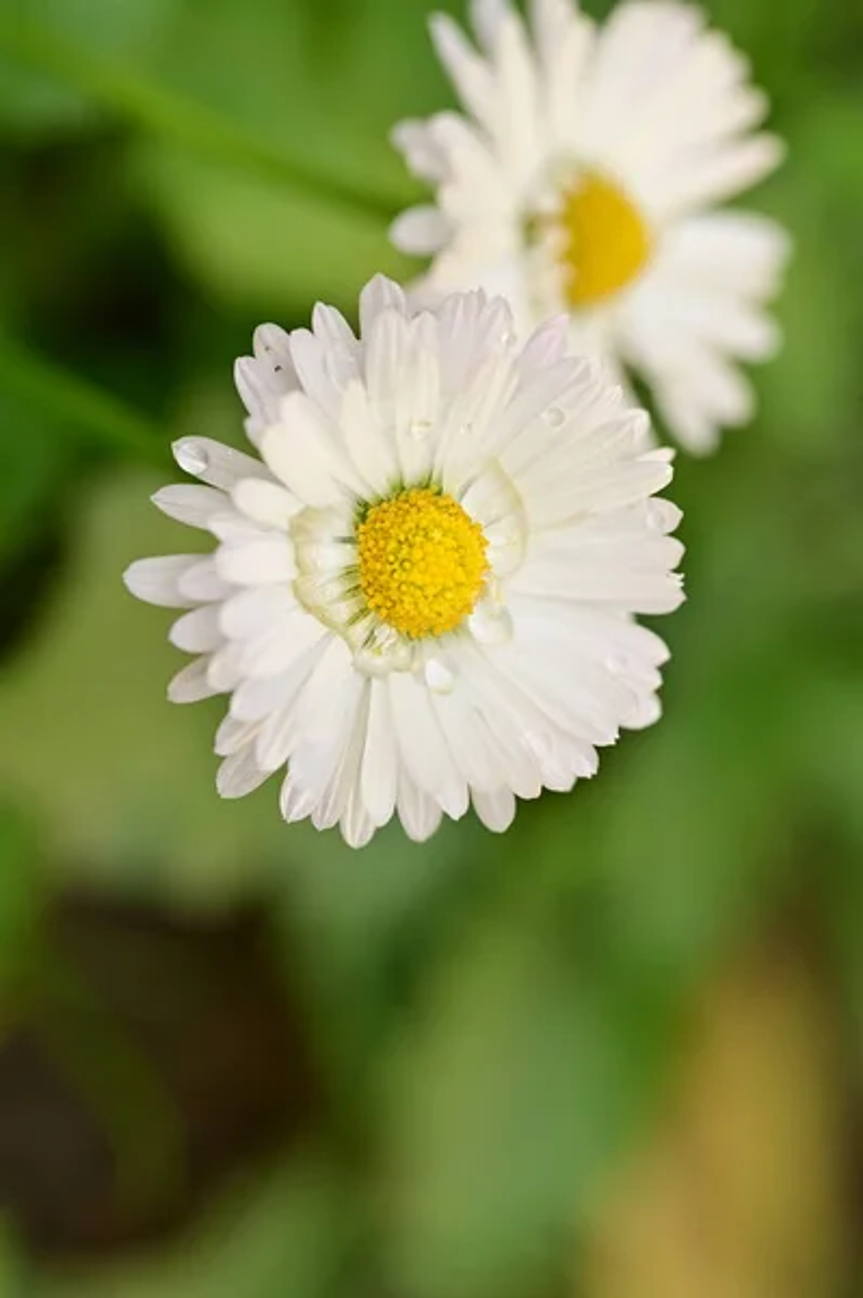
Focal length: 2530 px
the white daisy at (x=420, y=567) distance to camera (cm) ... 11.3
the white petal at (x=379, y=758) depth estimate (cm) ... 11.2
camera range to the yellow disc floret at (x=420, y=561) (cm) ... 11.3
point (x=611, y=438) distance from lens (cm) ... 11.1
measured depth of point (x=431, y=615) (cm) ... 11.3
